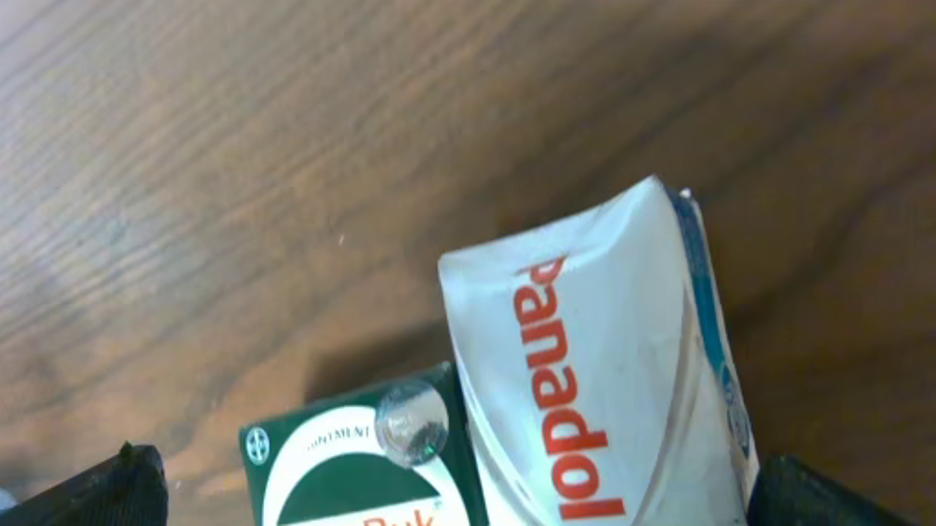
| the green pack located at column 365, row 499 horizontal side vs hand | Left. |
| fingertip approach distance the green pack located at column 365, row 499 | 1.5 centimeters. |
